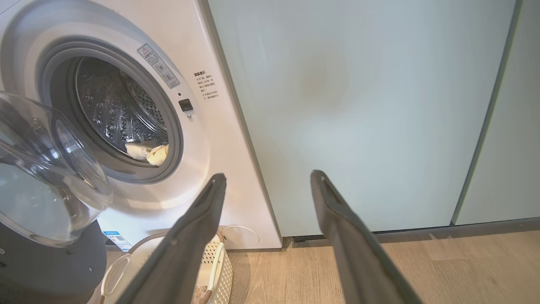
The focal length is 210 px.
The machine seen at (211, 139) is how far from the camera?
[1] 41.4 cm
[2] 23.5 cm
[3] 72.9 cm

1

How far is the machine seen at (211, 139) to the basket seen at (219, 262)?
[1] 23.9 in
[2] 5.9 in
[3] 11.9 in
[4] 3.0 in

3

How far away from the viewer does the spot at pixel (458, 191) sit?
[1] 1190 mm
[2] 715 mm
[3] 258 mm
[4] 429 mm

4

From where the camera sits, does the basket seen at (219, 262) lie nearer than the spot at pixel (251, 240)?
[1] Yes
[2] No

1

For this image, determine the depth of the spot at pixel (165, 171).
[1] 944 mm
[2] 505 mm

2

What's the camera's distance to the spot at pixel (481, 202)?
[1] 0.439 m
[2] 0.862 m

1

